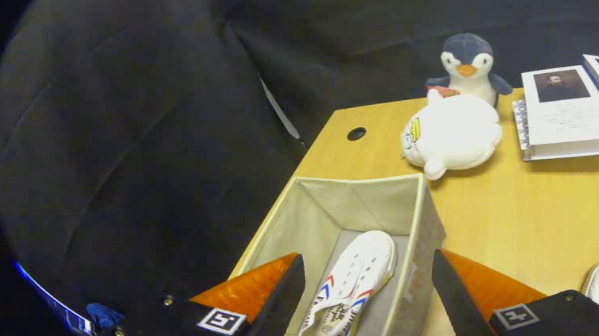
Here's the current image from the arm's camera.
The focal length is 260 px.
Prompt: dist the penguin plush at pixel (469, 67) to the wooden table at pixel (567, 217)? In mm, please. Roughly is fine. Number only.
Response: 351

Prompt: dist the storage box at pixel (328, 208) to the spot at (376, 145)? In mm, please. Roughly is fine. Number only.
Response: 311

Prompt: dist the spot at (441, 199) to the white plush toy at pixel (453, 133)? In mm, please. Roughly is fine. Number only.
Response: 137

Prompt: dist the spot at (554, 46) to the spot at (283, 19)? In mm, please. Roughly is fine. Number only.
Response: 836

